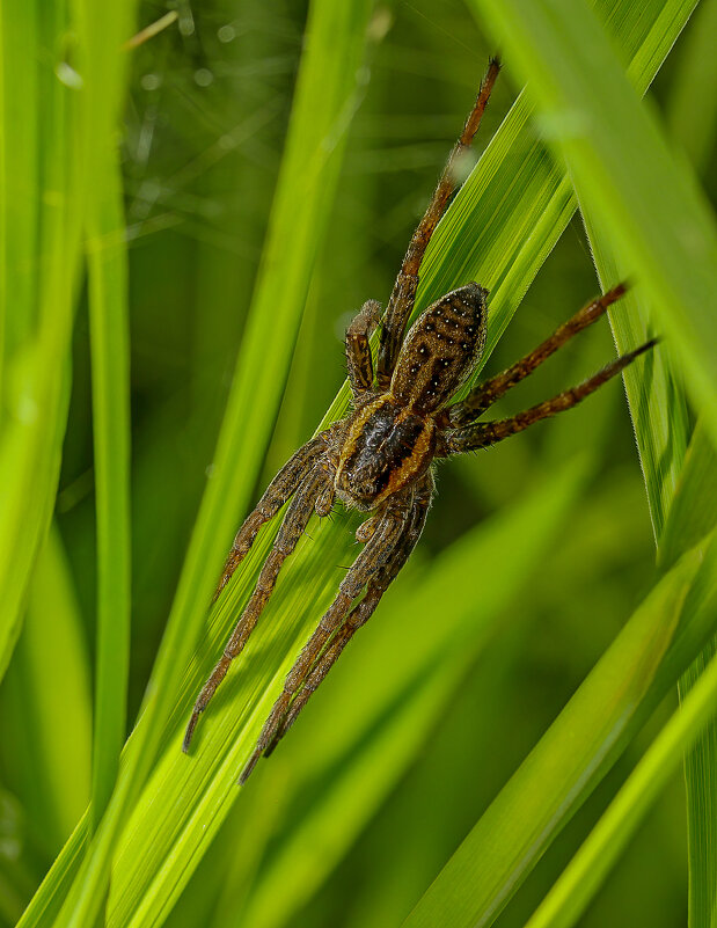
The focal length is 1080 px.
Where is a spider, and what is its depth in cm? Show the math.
Location: (392, 447)
Edges: (241, 783), (496, 65)
Size in pixels = √((496 − 241)² + (783 − 65)²) = 762 px
True size ≈ 4.5 cm
Distance = focal length × true size ÷ size in pixels = 1080 × 4.5 ÷ 762 = 6.4 cm
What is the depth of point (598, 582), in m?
0.08
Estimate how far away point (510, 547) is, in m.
0.06
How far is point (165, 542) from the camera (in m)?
0.08
